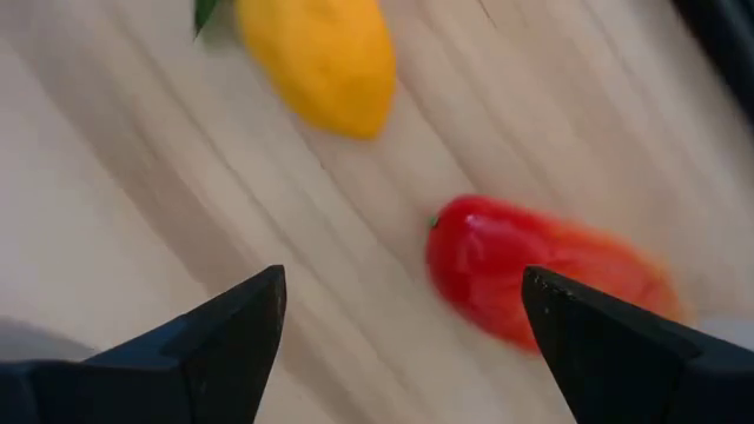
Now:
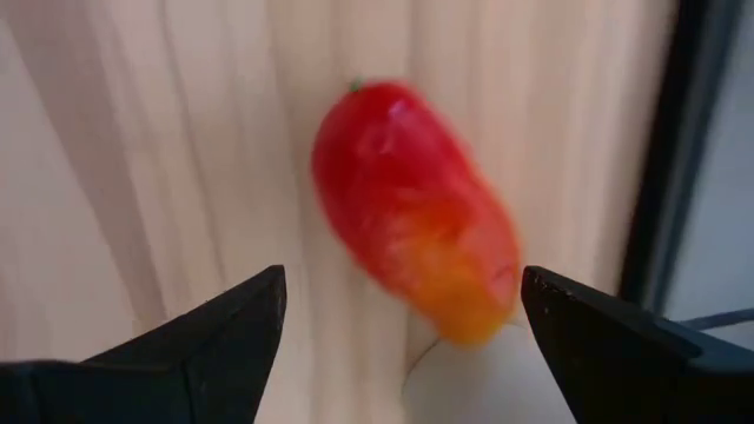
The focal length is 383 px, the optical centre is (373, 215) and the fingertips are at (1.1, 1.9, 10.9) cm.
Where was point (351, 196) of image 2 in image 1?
[475, 300]
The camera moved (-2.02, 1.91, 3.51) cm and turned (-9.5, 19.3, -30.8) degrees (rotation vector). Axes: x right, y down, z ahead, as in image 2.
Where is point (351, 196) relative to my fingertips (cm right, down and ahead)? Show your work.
In image 1: (475, 300)
Lens distortion: small
Corrected for the turn = (475, 300) rotated by (9.5, -19.3, 30.8) degrees = (310, 242)
Disparity in y = 242 - 196 = 46 px
Pixels from centre = 242 - 215 = 27 px
Depth = (focal length * move down - pixels from centre * move ahead) / disparity = (383 * 1.91 - 27 * 3.51) / 46 = (731.53 - 94.77) / 46 = 636.76 / 46 = 13.8 cm
Right of the camera = (x - centre x) * depth / focal length = (351 - 373) * 13.8 / 383 = -0.8 cm
Down from the camera = (y - centre y) * depth / focal length = (196 - 215) * 13.8 / 383 = -0.7 cm
From the fingertips = (right, down, depth) - fingertips = (-0.8, -0.7, 13.8) - (1.1, 1.9, 10.9) = (-1.9, -2.6, 2.9) cm
Between the fingers? no
